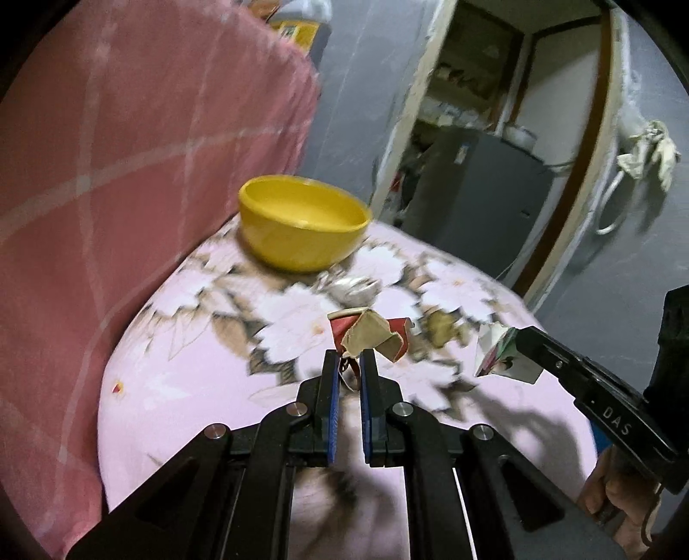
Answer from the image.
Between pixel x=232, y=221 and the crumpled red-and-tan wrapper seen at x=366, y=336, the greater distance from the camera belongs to pixel x=232, y=221.
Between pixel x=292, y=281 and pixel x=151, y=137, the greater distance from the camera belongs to pixel x=292, y=281.
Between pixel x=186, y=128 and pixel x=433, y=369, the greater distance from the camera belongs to pixel x=433, y=369.
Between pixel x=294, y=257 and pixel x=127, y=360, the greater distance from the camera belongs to pixel x=294, y=257.
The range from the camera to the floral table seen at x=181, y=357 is 13.4 centimeters.
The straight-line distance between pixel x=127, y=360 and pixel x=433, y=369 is 23.2 centimeters.
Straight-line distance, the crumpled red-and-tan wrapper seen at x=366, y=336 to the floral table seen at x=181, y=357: 11.2 centimeters.
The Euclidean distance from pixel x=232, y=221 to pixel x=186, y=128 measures 15.8 centimeters.
